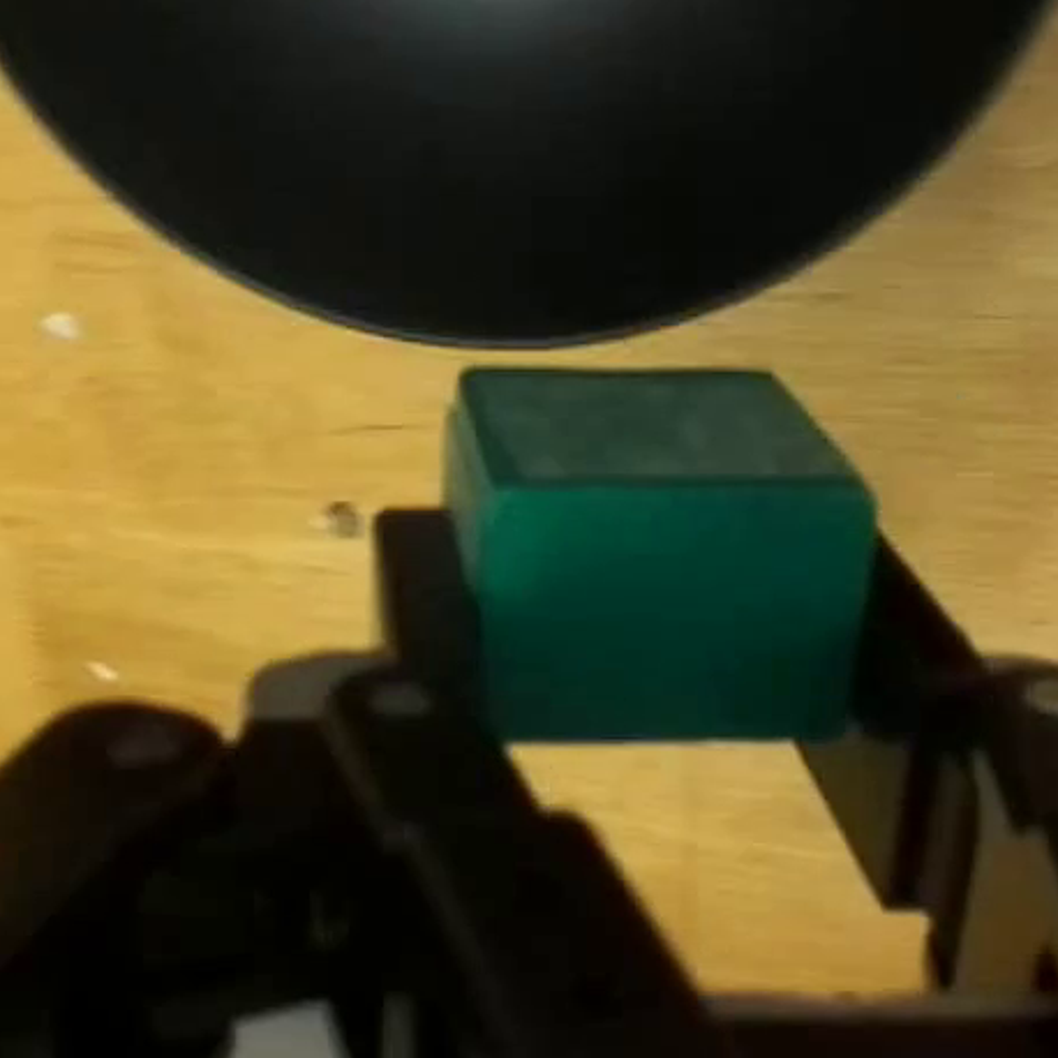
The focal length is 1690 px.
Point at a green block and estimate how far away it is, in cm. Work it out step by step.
Position in the image: (664, 611)
Opposite edges: (460, 555), (874, 555)
Span in pixels = 874 - 460 = 414 px
Physical span ~ 3.5 cm
Distance = focal length * physical span / span in pixels = 1690 * 3.5 / 414 = 14.3 cm
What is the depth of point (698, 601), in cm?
14.2
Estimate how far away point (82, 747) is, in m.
0.116
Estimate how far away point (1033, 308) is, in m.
0.312
